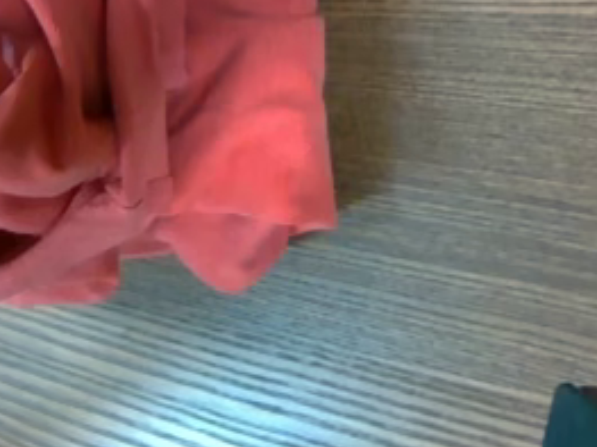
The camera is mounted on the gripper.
Looking through the camera, pixel <393, 166> is about 25.4 centimeters away.
Comparing pixel <207, 343> and pixel <593, 293>, the more distant object is pixel <207, 343>.
In terms of distance to the camera, between pixel <5, 130> and pixel <482, 391> the larger belongs to pixel <482, 391>.
